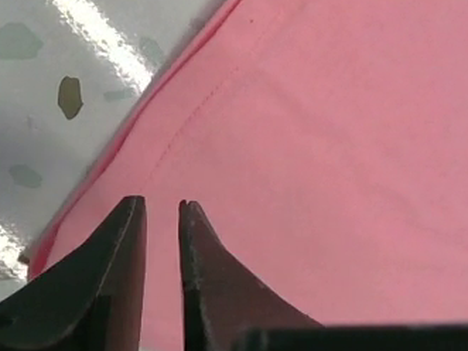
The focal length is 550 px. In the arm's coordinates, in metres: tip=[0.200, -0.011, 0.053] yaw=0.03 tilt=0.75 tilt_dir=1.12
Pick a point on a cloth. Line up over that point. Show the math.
Cloth: pixel (398, 122)
Going straight down, the gripper lands at: (110, 165)
Offset right in the image ≈ 0.133 m
Offset up in the image ≈ 0.006 m
Image right, in the arm's axes = (cos(yaw), sin(yaw)) = (cos(0.03), sin(0.03)) = (1.000, 0.030)
Image up, in the arm's axes = (-sin(yaw), cos(yaw)) = (-0.030, 1.000)
Move = offset right × image right + offset up × image up = 0.133 × (1.000, 0.030) + 0.006 × (-0.030, 1.000) = (0.133, 0.010) m
Target = tip + move = (0.200, -0.011) + (0.133, 0.010) = (0.333, -0.001) m
Length of the move = √(0.133² + 0.010²) = 0.133 m
Lined up before moving (within 0.02 m)? 0.133 ≥ 0.02, so no
